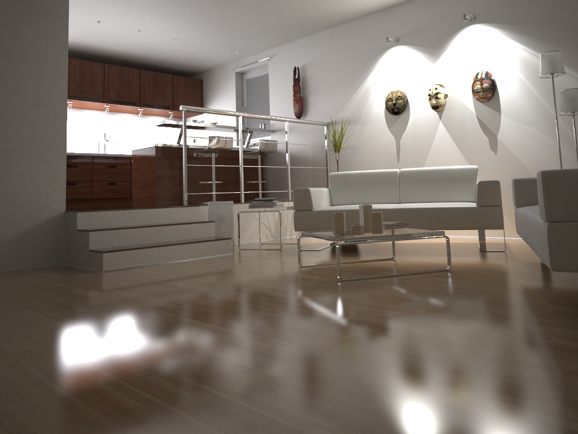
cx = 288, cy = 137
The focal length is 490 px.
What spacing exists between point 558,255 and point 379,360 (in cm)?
88

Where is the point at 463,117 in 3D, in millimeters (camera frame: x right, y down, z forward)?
(1908, -219, 5416)

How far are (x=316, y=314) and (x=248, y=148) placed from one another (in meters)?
5.36

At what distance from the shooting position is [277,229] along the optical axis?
5945 millimetres

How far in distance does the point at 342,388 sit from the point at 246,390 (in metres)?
0.26

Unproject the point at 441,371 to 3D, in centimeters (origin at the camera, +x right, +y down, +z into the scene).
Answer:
(43, 67, 141)

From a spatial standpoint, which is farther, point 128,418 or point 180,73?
point 180,73

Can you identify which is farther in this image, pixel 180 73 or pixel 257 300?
pixel 180 73

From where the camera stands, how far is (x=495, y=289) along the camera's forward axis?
253 centimetres

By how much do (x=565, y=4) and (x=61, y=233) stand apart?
507 cm

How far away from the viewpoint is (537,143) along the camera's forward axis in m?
4.85

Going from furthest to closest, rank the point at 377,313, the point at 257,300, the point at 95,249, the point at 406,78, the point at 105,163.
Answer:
the point at 105,163
the point at 406,78
the point at 95,249
the point at 257,300
the point at 377,313

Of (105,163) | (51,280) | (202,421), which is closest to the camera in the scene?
(202,421)

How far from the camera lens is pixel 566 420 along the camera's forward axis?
3.58 ft

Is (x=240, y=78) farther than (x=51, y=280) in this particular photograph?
Yes

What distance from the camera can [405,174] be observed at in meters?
4.86

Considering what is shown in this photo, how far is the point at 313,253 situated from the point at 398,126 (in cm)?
230

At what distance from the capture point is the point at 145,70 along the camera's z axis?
8.25 m

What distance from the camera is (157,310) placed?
7.63ft

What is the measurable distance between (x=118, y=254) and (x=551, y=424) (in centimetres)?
329

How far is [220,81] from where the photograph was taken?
867cm

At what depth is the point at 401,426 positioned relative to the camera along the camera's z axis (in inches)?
42.9

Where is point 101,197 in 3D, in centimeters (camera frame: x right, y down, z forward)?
(-284, 90, 750)
